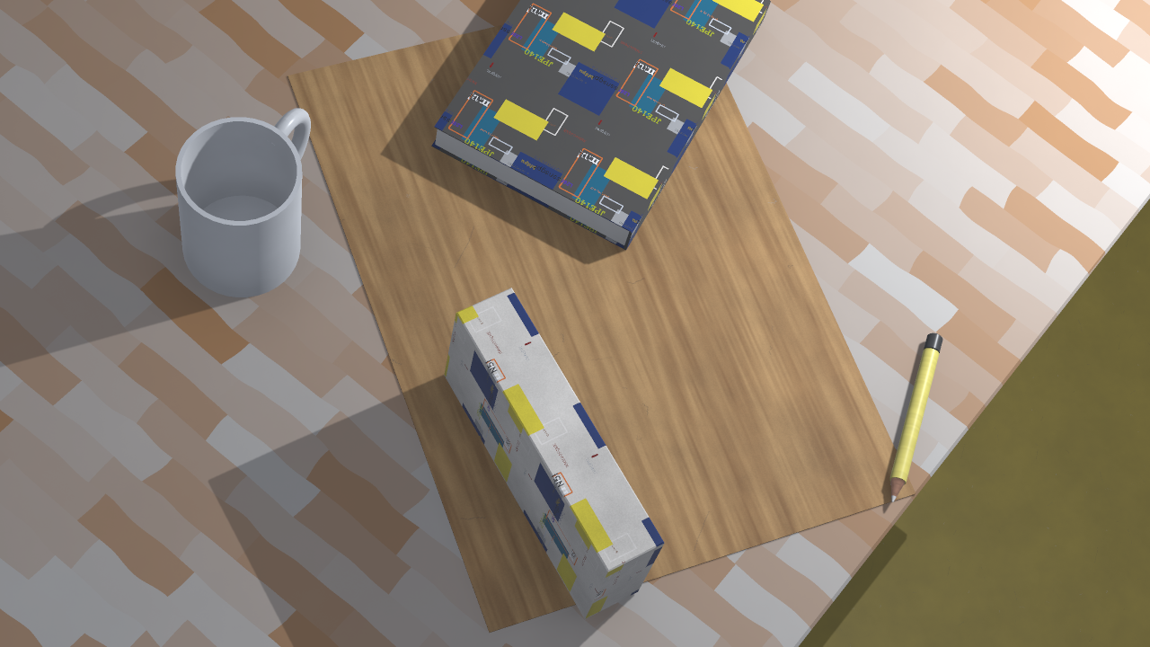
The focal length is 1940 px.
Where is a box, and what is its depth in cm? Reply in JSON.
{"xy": [550, 454], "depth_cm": 108.4}
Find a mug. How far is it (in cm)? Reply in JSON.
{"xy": [243, 189], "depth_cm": 121.8}
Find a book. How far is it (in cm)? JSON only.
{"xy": [596, 101], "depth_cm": 126.7}
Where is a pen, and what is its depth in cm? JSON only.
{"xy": [915, 413], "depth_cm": 121.7}
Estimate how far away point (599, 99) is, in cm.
126.8
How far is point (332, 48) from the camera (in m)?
1.287
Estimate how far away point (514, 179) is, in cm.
125.0
